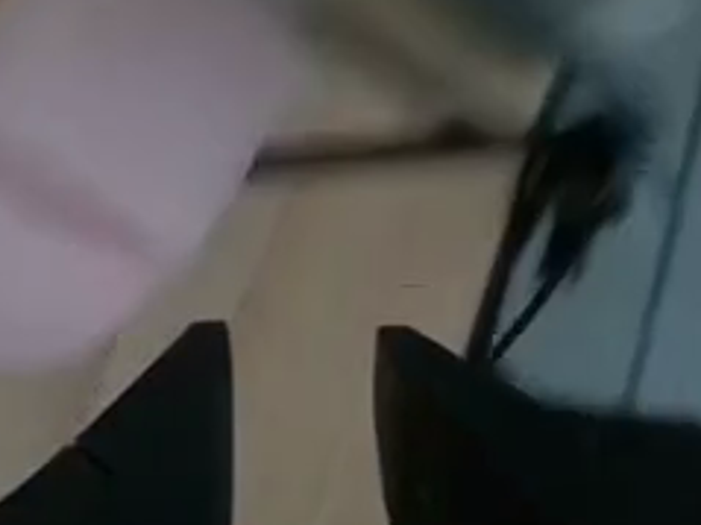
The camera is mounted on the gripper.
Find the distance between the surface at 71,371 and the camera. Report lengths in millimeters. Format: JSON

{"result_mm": 328}

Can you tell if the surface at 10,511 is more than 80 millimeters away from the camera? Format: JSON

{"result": false}

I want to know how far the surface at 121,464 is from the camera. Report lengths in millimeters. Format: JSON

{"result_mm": 70}

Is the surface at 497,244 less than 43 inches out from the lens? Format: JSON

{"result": true}

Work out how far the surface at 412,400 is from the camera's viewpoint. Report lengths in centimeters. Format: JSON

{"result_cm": 9.2}

